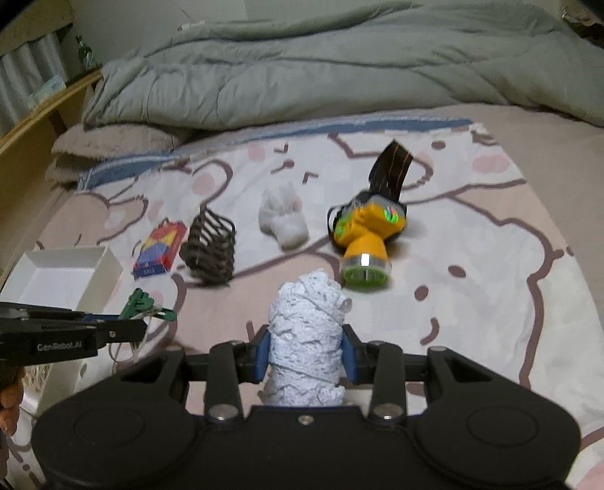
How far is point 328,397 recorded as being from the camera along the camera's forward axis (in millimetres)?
111

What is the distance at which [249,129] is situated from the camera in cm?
60.9

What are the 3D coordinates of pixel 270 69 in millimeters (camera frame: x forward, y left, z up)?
(564, 92, 466)

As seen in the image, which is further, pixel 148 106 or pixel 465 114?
pixel 148 106

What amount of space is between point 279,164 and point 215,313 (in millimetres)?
250

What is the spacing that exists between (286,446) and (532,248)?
0.328 metres

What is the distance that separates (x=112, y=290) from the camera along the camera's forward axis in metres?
0.344

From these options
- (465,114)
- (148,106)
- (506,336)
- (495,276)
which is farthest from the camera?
(148,106)

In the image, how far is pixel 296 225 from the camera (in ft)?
1.040

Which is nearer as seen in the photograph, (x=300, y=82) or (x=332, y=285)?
(x=332, y=285)

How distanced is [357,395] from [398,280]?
0.120m

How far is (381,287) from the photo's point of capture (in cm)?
26.8

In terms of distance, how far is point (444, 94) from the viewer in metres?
0.512

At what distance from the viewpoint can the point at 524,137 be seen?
41.2 centimetres

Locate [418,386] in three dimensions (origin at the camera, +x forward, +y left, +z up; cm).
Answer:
(18.6, -8.3, -9.5)

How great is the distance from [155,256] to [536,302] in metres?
0.455

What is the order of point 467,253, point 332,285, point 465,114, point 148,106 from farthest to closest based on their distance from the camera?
point 148,106, point 465,114, point 467,253, point 332,285

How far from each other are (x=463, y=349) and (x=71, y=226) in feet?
2.413

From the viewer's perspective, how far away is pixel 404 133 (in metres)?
0.423

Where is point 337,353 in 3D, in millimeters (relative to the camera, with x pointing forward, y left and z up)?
(120, -13, -41)

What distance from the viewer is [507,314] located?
0.212m

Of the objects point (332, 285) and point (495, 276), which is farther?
point (495, 276)

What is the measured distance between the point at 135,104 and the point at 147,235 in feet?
1.307
